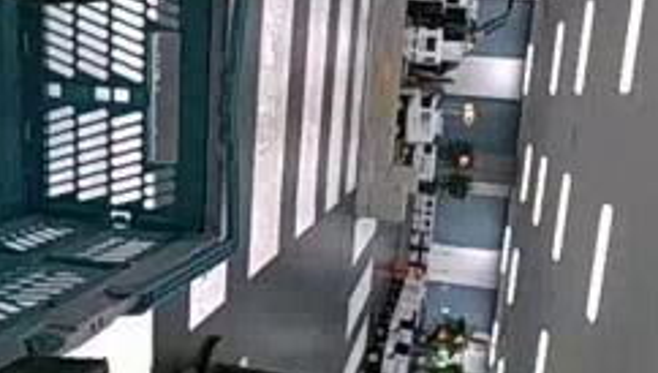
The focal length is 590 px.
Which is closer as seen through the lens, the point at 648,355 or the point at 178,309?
the point at 178,309

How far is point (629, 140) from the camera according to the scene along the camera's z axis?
5.69 metres

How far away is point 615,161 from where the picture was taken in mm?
6100

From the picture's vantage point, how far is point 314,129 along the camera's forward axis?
439.9cm

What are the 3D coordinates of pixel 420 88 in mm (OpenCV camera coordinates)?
(1483, -1594, 9578)

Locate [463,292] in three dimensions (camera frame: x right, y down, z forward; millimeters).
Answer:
(3391, 2674, 14864)

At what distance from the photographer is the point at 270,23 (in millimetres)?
3178

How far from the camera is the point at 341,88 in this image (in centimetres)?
518.5

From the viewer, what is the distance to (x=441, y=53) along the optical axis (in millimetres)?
9258

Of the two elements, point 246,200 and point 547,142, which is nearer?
point 246,200

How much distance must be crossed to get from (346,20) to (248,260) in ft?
8.79

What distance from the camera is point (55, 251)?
35.1 centimetres

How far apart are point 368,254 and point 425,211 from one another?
6.82 metres

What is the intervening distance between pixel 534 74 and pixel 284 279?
10.90 metres

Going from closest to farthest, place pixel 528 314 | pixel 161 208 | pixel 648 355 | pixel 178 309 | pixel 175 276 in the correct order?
1. pixel 175 276
2. pixel 161 208
3. pixel 178 309
4. pixel 648 355
5. pixel 528 314

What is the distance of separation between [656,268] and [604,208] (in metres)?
1.75

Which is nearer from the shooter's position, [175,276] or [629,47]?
[175,276]

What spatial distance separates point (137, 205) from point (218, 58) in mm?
120

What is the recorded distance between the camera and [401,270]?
12762 millimetres

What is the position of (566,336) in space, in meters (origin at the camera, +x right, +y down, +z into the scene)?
(2.972, 1.871, 7.345)

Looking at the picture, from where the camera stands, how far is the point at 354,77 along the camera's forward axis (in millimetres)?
5694

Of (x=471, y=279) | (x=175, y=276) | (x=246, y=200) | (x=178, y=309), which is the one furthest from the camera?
(x=471, y=279)

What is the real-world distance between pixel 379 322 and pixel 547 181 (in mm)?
3828
